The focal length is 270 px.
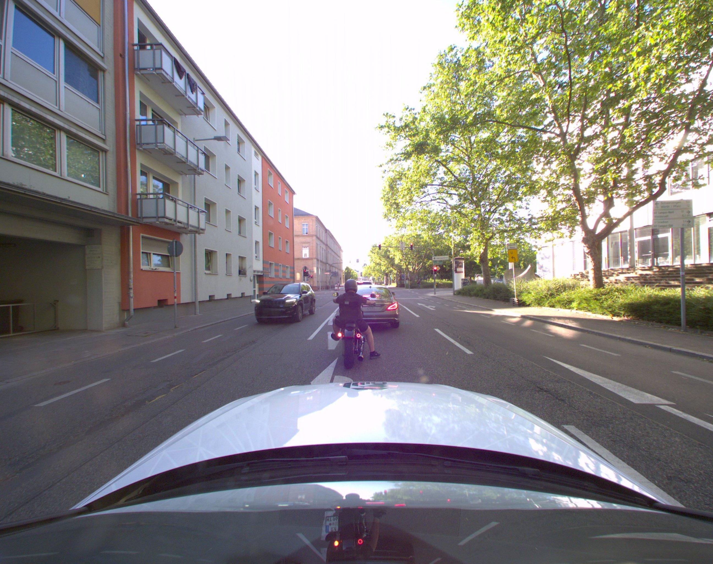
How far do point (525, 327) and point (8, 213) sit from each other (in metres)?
15.0

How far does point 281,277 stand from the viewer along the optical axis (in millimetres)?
27111

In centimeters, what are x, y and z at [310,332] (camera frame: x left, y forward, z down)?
(163, 846, 162)

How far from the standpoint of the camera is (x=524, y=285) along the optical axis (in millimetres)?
15228

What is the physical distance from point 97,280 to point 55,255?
6.10 feet

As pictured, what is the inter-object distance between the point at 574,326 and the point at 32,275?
18.2 meters

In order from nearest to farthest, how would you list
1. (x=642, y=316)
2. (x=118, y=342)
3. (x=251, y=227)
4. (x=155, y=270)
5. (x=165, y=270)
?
(x=118, y=342) < (x=642, y=316) < (x=155, y=270) < (x=165, y=270) < (x=251, y=227)

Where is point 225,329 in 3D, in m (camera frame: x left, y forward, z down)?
(4.91, 9.59, 1.74)

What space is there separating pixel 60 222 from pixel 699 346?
16604 mm

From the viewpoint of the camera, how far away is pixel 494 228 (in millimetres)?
21830

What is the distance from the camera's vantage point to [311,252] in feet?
160

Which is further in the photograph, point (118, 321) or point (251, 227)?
point (251, 227)

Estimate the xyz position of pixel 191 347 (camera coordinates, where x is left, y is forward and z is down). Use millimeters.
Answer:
(4383, 6862, 1705)

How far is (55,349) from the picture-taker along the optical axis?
6678 millimetres

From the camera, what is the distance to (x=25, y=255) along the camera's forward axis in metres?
9.10

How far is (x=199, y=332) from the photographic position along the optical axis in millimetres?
9186

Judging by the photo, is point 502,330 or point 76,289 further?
point 76,289

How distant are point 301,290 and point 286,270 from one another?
1683 cm

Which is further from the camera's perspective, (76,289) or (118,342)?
(76,289)

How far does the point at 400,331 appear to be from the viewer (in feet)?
26.9

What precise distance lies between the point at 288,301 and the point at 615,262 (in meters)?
30.4

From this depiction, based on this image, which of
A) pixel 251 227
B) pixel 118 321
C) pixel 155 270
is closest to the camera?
pixel 118 321

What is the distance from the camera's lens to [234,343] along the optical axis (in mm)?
7164
